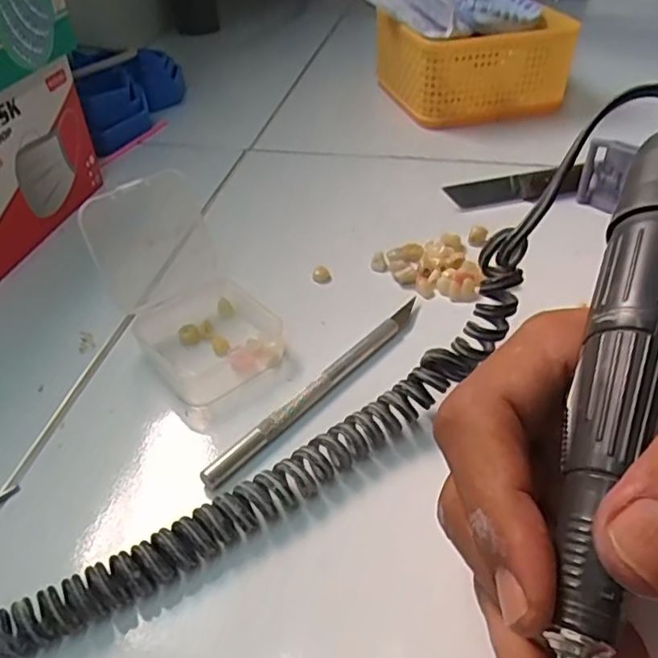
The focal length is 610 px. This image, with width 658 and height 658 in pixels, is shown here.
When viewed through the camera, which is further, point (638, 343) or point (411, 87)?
point (411, 87)

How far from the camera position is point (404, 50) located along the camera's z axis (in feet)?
1.52

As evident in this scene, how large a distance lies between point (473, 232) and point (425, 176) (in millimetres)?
119

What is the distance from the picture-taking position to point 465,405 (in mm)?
151

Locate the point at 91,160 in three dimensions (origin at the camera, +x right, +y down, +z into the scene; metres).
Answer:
(-0.154, -0.109, 0.394)

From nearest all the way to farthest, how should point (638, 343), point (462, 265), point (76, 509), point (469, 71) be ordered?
point (638, 343)
point (76, 509)
point (462, 265)
point (469, 71)

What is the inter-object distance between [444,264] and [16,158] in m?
0.24

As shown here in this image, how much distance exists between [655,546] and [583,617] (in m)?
0.02

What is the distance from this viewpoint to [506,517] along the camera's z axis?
0.436 feet

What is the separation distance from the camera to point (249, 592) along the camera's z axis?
0.20 meters

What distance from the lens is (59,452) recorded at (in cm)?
24.6

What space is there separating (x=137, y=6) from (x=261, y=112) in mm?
223

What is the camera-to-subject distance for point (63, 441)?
24.9 cm

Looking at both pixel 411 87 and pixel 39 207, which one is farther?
pixel 411 87

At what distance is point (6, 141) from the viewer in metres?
0.32

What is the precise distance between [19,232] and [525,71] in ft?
1.21

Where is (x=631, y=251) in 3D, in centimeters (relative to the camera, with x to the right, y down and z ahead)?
(8.2, -2.1, 16.4)

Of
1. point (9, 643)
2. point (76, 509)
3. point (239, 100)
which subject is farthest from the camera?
point (239, 100)

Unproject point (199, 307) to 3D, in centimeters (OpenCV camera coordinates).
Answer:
(-6.4, -1.1, 29.9)

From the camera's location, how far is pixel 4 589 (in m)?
0.21

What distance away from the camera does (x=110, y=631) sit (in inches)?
7.49

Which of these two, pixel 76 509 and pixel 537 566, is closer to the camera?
pixel 537 566

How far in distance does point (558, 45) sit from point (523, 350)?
15.05 inches
